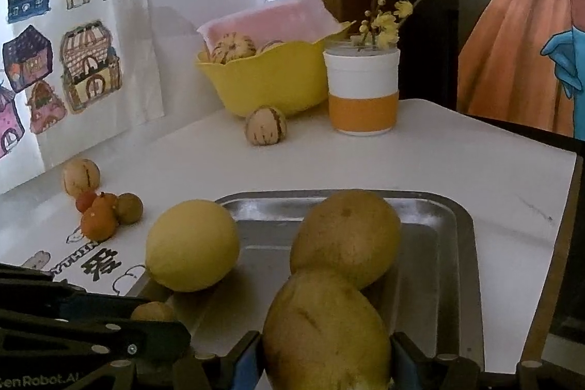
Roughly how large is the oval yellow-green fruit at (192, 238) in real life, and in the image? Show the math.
Physical size ~ 5.4 cm
Edges: (192, 200), (192, 292)
Size in pixels = 292 - 200 = 92 px
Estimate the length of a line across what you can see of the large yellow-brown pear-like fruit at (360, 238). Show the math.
Physical size ~ 5.2 cm
Edges: (301, 225), (399, 248)
Size in pixels = sqrt((399 - 301)**2 + (248 - 225)**2) = 101 px
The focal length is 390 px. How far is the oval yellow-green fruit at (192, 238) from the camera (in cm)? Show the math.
Distance from the camera = focal length * physical size / size in pixels = 390 * 5.4 / 92 = 22.9 cm
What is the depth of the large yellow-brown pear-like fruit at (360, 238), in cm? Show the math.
Distance from the camera = focal length * physical size / size in pixels = 390 * 5.2 / 101 = 20.1 cm
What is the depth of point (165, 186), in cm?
35.9
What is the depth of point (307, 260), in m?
0.19
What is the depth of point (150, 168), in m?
0.40
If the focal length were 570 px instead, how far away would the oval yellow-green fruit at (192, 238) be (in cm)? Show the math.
Distance from the camera = focal length * physical size / size in pixels = 570 * 5.4 / 92 = 33.5 cm
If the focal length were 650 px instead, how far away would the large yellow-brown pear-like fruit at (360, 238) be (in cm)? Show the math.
Distance from the camera = focal length * physical size / size in pixels = 650 * 5.2 / 101 = 33.5 cm
